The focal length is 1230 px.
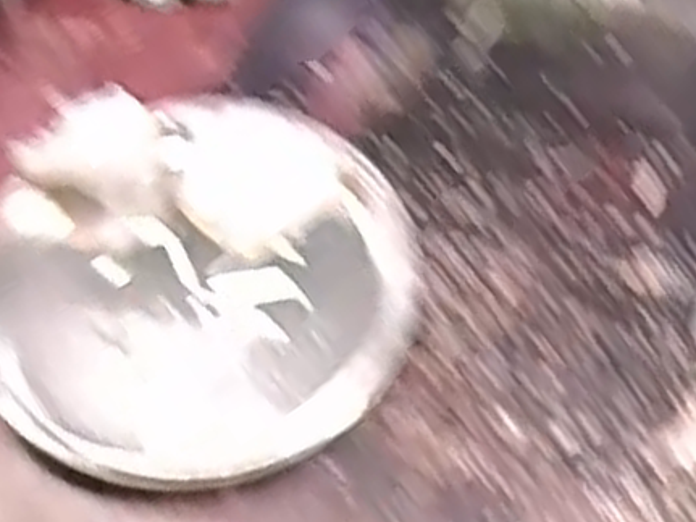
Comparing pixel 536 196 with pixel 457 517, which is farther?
pixel 536 196

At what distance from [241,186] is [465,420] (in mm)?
109

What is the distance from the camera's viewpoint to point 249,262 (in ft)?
1.271

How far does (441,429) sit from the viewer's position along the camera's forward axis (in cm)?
35.5

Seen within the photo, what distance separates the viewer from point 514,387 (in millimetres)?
360

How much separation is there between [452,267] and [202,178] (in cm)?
8.9

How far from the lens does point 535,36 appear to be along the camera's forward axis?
1.440ft

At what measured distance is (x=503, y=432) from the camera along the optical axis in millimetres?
353

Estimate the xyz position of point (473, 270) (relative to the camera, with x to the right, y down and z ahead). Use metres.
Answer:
(0.040, 0.003, 0.384)

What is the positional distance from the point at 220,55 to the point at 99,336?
0.418ft

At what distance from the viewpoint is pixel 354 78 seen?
42.8cm

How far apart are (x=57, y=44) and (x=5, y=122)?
0.109 ft

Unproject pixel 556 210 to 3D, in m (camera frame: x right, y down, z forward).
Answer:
(0.068, -0.016, 0.396)

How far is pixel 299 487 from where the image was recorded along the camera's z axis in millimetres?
346

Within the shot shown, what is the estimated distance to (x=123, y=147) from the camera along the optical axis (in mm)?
405

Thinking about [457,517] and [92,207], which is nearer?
[457,517]

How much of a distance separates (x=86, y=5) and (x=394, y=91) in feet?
0.403

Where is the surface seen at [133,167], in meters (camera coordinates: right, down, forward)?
(-0.069, -0.031, 0.408)

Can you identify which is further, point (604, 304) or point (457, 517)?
point (604, 304)

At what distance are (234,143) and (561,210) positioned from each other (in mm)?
110

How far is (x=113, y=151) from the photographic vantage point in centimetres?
40.3
